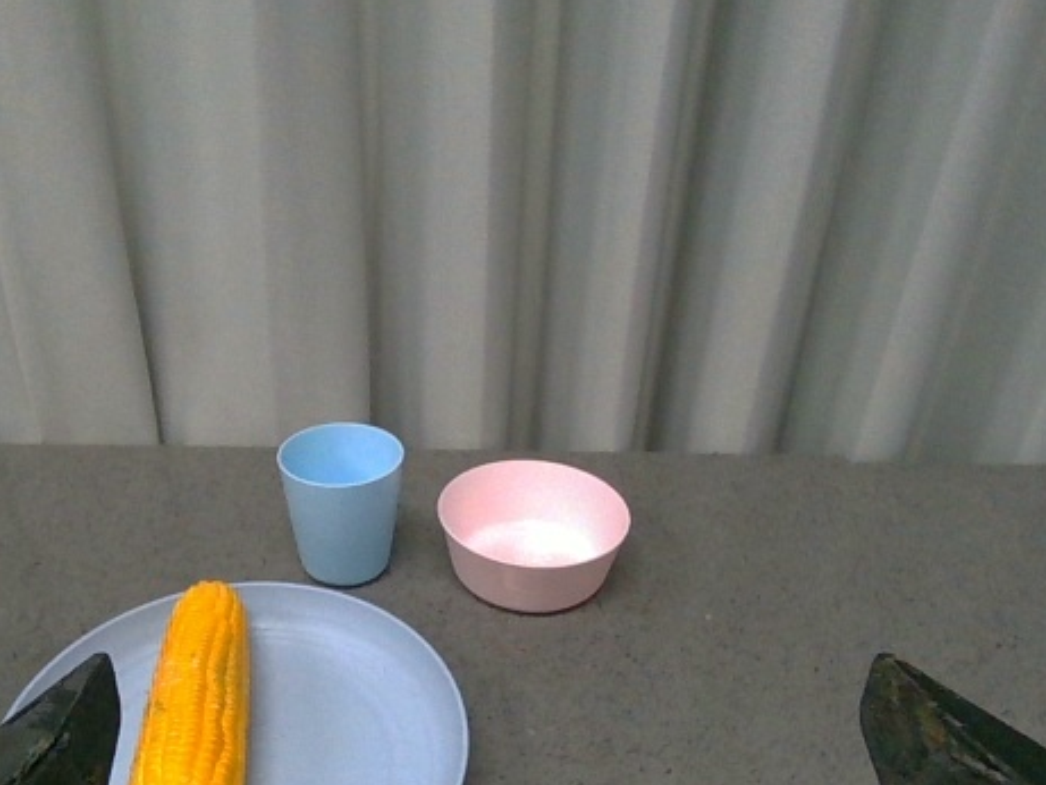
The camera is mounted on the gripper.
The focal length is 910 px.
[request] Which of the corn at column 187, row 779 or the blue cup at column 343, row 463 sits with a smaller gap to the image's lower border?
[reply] the corn
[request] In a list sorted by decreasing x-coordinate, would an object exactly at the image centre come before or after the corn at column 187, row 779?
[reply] before
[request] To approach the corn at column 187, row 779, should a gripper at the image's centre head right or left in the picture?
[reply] left
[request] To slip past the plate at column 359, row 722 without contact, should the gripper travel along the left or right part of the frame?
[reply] right
